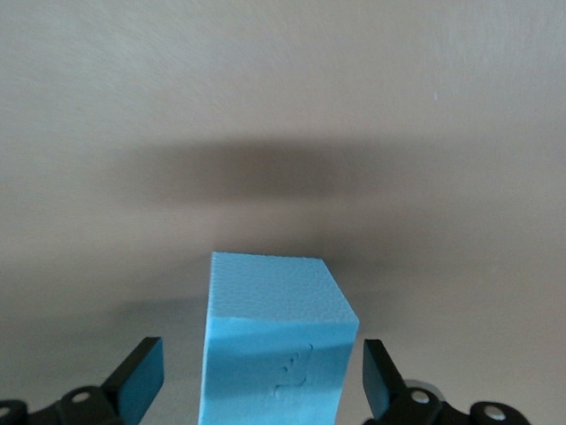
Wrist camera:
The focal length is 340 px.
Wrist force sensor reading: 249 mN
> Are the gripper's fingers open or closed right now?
The gripper is open, with its two fingers spread apart.
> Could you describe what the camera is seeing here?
A light blue block with a textured top sits between two black gripper fingers that have blue inner pads. Behind it is a plain greyish-beige surface with soft, blurry shadows across it.
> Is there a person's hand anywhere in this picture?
No, there is no hand in view.
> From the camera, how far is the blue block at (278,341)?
Around 12.9 centimeters
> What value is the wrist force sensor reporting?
The wrist force sensor reads 249 mN.
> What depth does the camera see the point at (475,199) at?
Around 19.5 centimeters
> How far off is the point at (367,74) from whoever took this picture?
Around 16.2 centimeters
